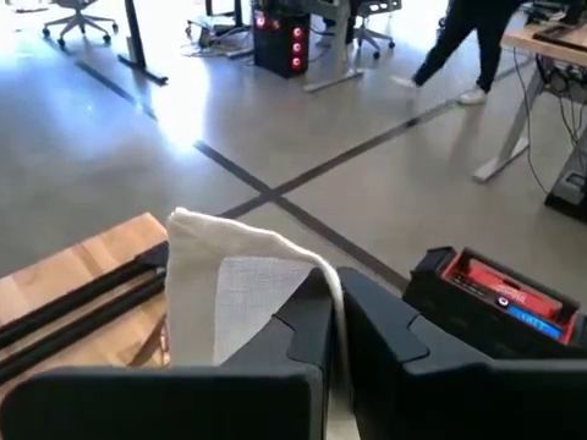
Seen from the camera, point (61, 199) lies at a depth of 2.19 meters.
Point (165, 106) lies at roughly 3.07 meters from the camera.
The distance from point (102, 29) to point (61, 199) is 2.99 meters.
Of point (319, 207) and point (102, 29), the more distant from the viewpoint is point (102, 29).
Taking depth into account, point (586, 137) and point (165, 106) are 2.74 meters apart.
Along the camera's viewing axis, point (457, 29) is 2.92 meters out.
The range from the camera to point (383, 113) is 3.06 meters.
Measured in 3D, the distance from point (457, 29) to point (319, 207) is 1.91 meters.
